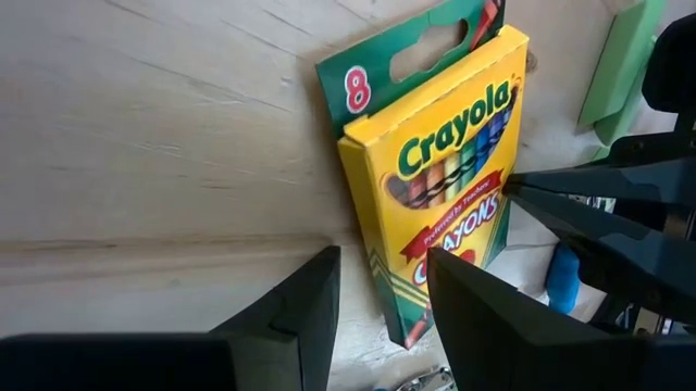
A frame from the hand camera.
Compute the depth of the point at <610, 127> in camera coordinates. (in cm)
18.2 centimeters

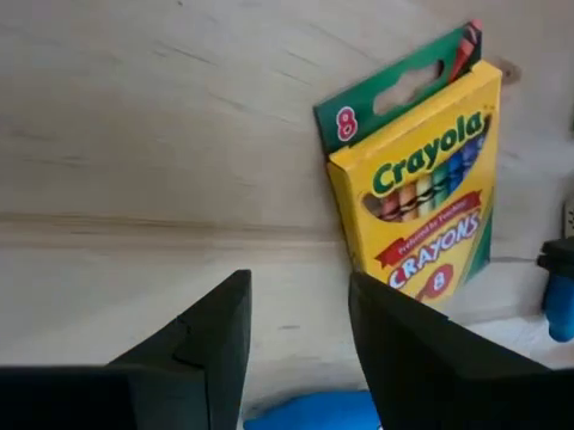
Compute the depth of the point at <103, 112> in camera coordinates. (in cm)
8.2 centimeters

